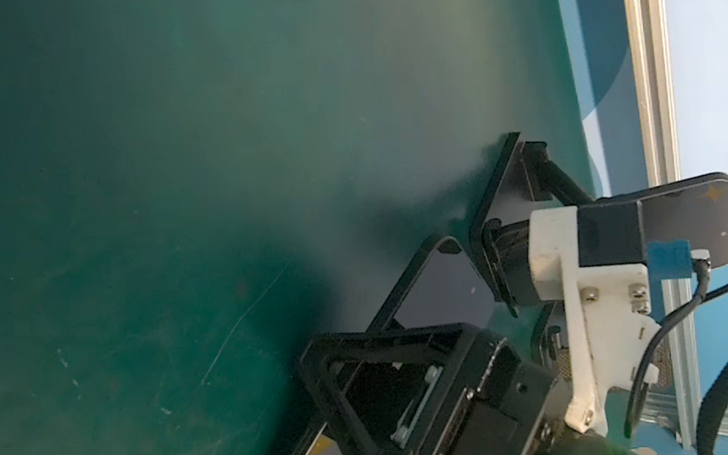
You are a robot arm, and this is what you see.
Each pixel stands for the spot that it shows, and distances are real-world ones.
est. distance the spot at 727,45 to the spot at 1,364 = 58.2 centimetres
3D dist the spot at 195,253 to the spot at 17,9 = 8.5 centimetres
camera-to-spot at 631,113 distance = 57.3 centimetres
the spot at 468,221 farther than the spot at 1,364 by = 21.5 centimetres
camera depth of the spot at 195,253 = 20.0 centimetres
